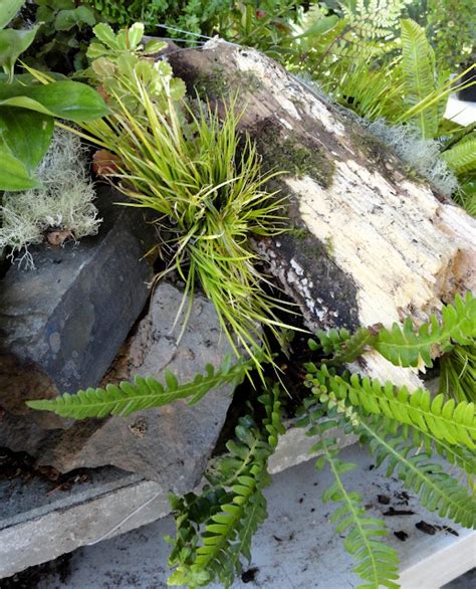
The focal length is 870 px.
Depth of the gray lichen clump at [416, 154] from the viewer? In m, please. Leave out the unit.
0.68

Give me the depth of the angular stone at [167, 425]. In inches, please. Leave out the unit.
23

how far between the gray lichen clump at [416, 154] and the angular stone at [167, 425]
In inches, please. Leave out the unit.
11

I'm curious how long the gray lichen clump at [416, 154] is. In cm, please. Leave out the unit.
9

